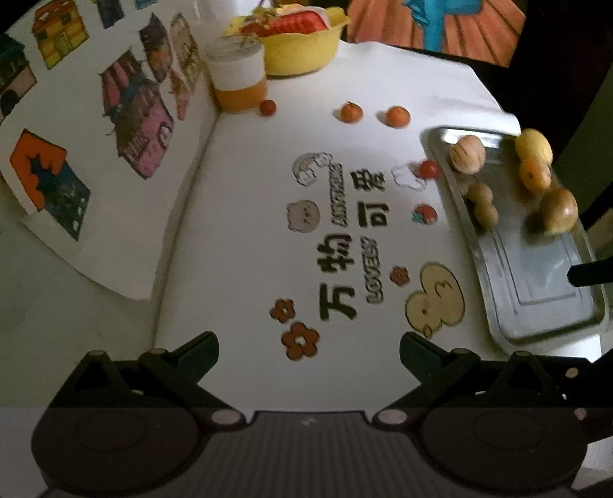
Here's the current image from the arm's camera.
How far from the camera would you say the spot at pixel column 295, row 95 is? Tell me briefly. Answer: The distance between the lens and the spot at pixel column 295, row 95 is 38.5 cm.
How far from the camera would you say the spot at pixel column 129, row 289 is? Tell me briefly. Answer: The distance between the lens and the spot at pixel column 129, row 289 is 18.5 cm.
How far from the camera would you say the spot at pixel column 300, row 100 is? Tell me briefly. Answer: The distance between the lens and the spot at pixel column 300, row 100 is 38.0 cm.
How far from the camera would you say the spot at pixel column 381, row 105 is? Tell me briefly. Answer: The distance between the lens and the spot at pixel column 381, row 105 is 36.9 cm.
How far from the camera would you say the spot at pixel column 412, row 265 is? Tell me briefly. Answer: The distance between the lens and the spot at pixel column 412, row 265 is 25.5 cm.
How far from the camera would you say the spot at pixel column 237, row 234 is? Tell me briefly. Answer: The distance between the lens and the spot at pixel column 237, row 234 is 27.9 cm.
